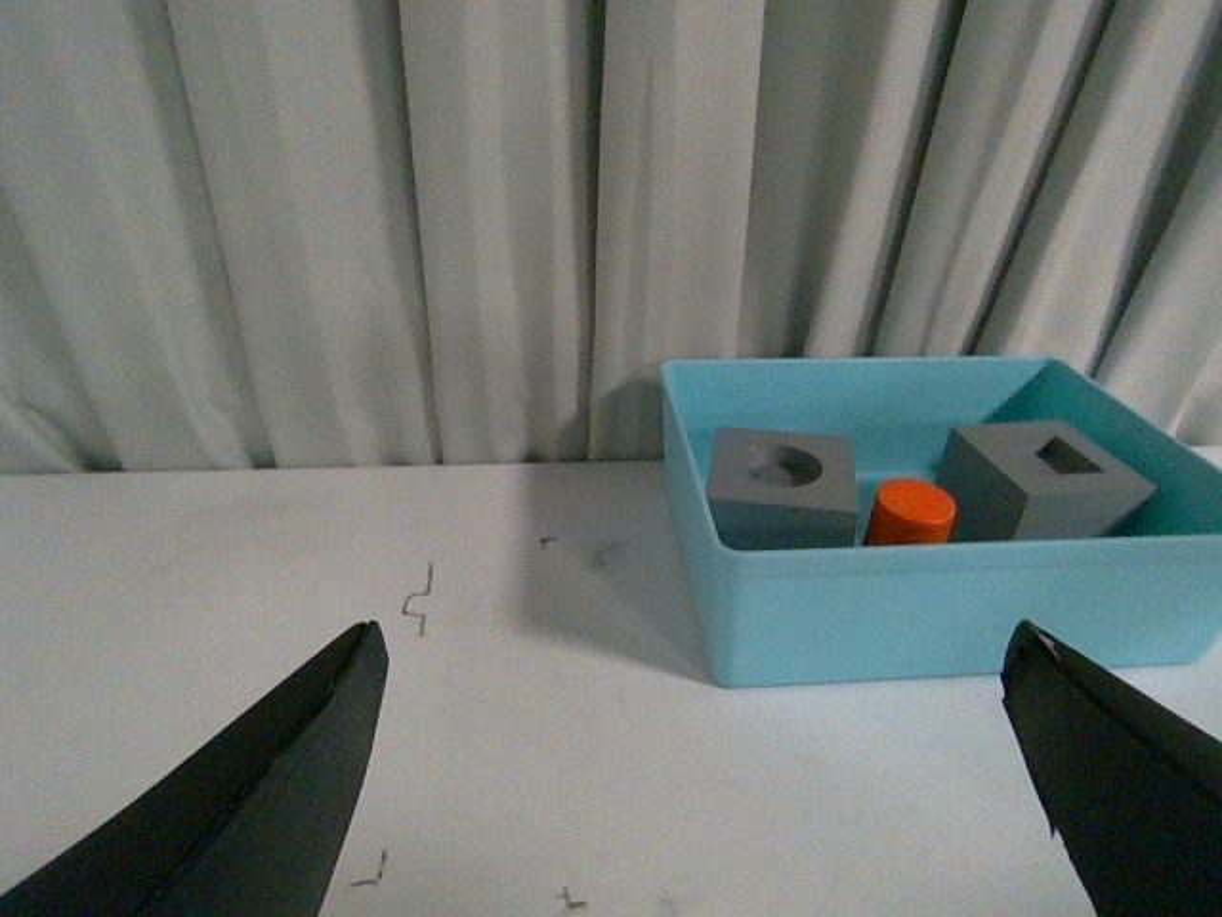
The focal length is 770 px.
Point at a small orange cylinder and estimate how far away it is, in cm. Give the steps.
Pixel: (913, 511)
Edge pixels: (871, 511), (955, 511)
Size in pixels = 955 - 871 = 84 px
Physical size ≈ 4.6 cm
Distance = focal length · physical size / size in pixels = 770 · 4.6 / 84 = 42.2 cm
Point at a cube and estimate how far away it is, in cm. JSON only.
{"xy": [1024, 482], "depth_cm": 46.2}
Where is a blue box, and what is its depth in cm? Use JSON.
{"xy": [812, 616], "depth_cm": 39.1}
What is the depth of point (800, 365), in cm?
57.4
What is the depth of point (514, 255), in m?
0.53
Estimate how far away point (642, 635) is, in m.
0.47
